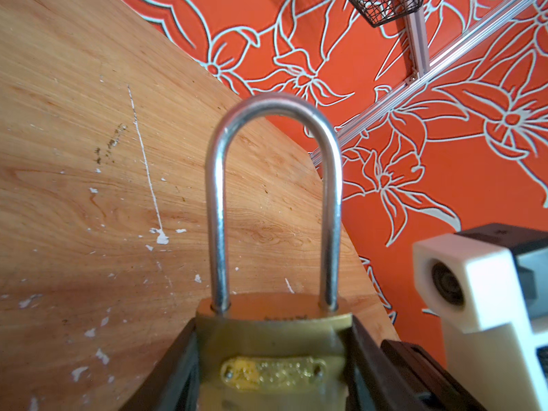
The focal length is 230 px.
The direct distance between the long steel shackle at (x=218, y=213) and the brass padlock at (x=272, y=370) works out to 5.1 centimetres.
In this image, the point at (x=164, y=105) is behind the brass padlock at (x=272, y=370) by roughly 20.7 centimetres.
The camera depth at the long steel shackle at (x=218, y=213) is 7.8 centimetres.
Between the point at (x=269, y=152) and the point at (x=51, y=343), the one closer to the camera is the point at (x=51, y=343).
Straight-line distance, the point at (x=51, y=343) to the point at (x=96, y=18): 32.4 centimetres.
The actual distance between the point at (x=386, y=315) and the point at (x=164, y=105) is close to 59.1 centimetres.
Along the optical axis, the point at (x=96, y=18) is offset behind the point at (x=146, y=214) by 7.2 centimetres.
